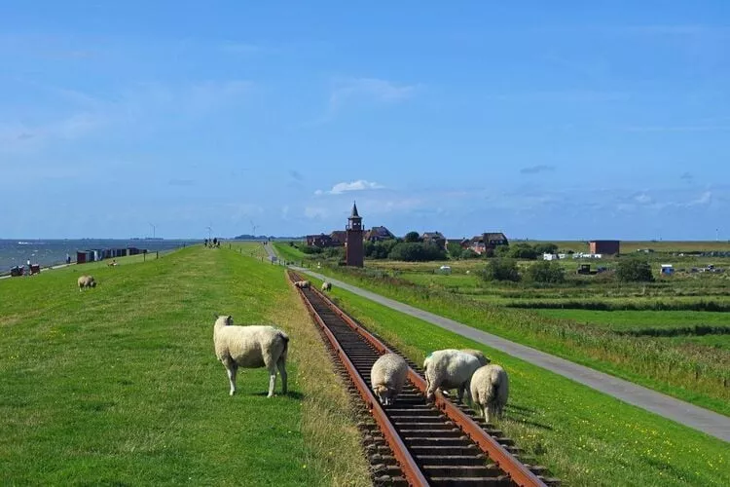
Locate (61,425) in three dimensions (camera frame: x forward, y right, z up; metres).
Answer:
(11.65, -4.56, -2.73)

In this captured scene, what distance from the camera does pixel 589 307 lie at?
7306 centimetres

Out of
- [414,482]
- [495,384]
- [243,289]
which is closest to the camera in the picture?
[414,482]

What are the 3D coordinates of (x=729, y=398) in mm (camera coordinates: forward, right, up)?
(28859, 13569, -5779)

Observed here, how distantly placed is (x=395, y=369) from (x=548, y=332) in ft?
95.5

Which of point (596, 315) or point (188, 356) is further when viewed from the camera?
point (596, 315)

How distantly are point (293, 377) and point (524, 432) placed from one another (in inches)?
223

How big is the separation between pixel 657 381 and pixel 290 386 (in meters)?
21.1

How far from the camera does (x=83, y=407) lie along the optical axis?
1295cm

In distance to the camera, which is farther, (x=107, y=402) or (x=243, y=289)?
(x=243, y=289)

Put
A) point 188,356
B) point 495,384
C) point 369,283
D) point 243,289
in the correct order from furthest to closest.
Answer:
point 369,283, point 243,289, point 188,356, point 495,384

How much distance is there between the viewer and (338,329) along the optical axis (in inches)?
1217

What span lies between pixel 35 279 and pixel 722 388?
182 feet

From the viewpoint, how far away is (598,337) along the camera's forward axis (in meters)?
41.2

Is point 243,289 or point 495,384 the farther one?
point 243,289

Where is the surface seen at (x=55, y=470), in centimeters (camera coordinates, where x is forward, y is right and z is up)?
(942, -376, -276)

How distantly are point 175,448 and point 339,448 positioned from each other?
7.45 ft

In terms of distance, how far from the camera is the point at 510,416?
53.8ft

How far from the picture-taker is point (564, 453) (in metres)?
12.4

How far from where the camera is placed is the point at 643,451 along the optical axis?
1575 cm

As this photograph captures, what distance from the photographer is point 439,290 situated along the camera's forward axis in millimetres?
77062

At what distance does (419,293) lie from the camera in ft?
217

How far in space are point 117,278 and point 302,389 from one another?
44.1 m
